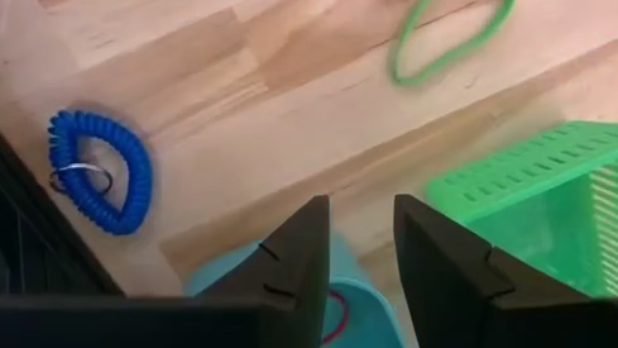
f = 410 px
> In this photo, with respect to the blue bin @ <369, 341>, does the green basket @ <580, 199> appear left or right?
Right
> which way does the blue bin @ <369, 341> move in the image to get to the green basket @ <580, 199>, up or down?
Up
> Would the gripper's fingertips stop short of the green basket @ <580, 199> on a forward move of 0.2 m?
No
